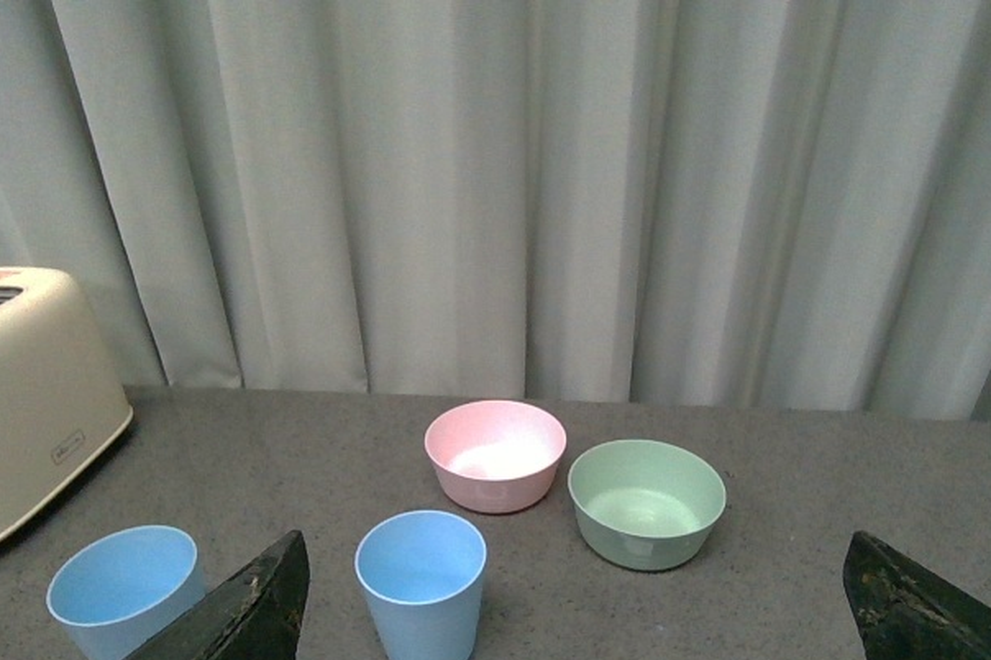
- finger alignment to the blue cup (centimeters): left by 24.3, down by 22.5
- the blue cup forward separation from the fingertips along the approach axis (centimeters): 20.7
